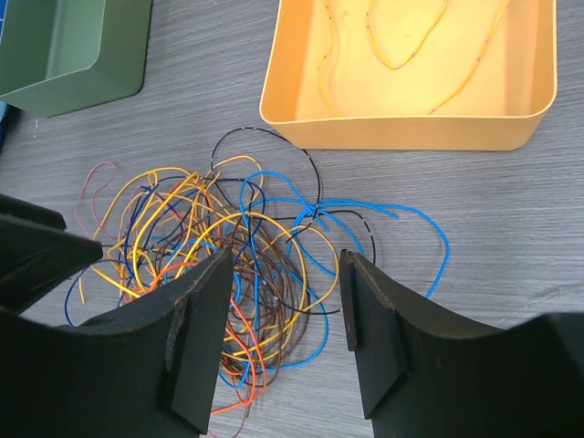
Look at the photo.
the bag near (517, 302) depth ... not in frame
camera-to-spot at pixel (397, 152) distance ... 27.5 cm
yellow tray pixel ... (401, 132)
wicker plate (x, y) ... not in the image
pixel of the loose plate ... loose plate not visible
